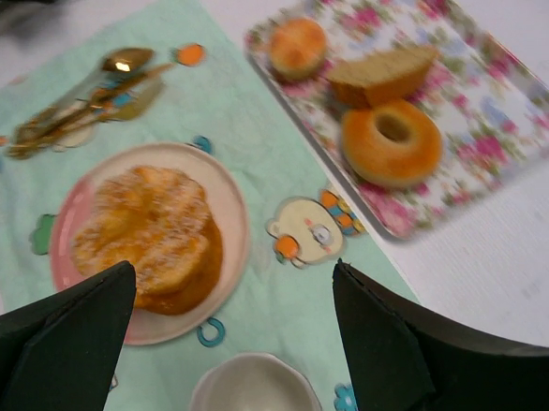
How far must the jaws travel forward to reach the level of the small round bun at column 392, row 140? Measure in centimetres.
19.2
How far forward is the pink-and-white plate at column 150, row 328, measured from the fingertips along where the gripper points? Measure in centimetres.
6.4
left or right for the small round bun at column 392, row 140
right
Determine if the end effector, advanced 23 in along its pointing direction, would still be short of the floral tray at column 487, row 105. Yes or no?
no
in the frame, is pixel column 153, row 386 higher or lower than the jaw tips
lower
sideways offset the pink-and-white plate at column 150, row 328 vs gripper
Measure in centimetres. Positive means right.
-8.8
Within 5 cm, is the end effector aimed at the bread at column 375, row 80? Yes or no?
no
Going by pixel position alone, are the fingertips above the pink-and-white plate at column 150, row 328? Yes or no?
yes
